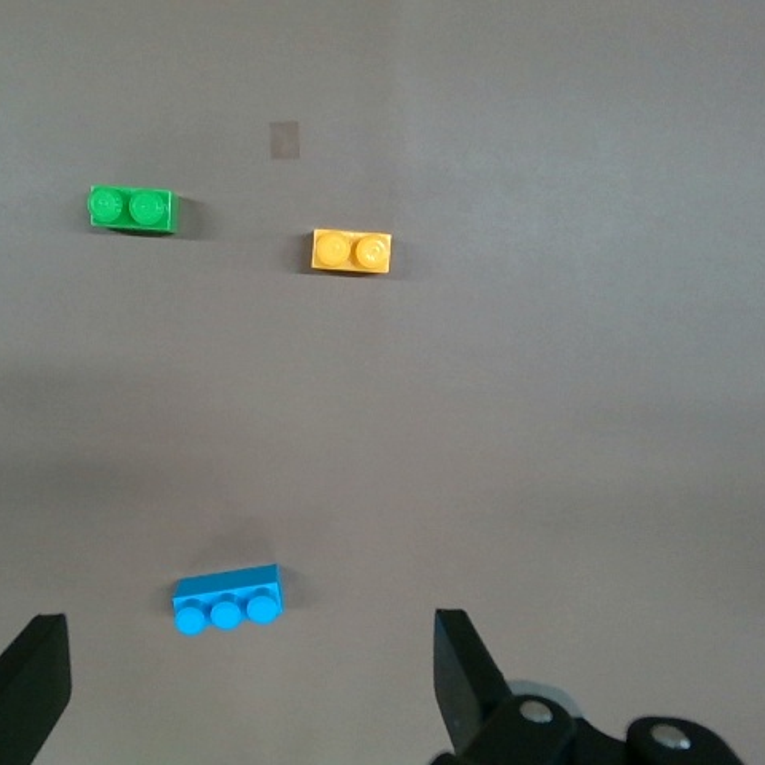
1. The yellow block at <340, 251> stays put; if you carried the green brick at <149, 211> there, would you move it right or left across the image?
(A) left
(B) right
B
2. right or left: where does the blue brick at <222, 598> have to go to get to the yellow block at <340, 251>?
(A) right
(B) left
A
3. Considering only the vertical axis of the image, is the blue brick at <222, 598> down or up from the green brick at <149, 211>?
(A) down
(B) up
A
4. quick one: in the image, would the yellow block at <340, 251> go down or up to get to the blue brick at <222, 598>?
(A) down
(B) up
A
